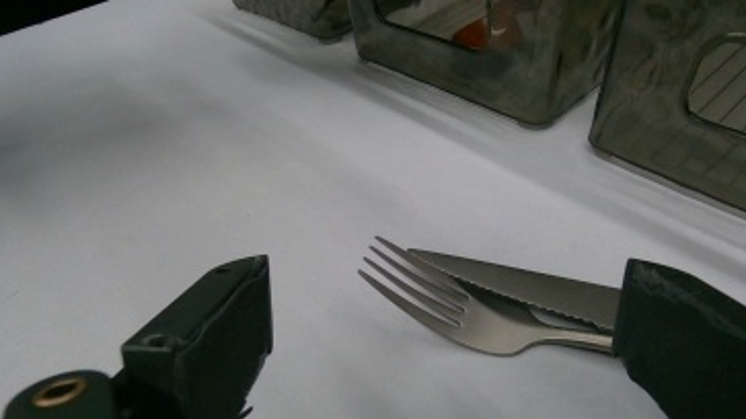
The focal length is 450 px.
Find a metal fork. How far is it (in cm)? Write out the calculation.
Position in the image: (488, 323)
Opposite edges: (469, 346), (491, 295)
Span in pixels = √((491 − 469)² + (346 − 295)²) = 56 px
True span ≈ 2.0 cm
Depth = focal length × true span / span in pixels = 450 × 2.0 / 56 = 16.1 cm
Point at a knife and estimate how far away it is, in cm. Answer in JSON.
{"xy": [584, 302], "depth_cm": 14.9}
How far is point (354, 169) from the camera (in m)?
0.223
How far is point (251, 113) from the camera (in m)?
0.274
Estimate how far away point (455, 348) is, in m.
0.152
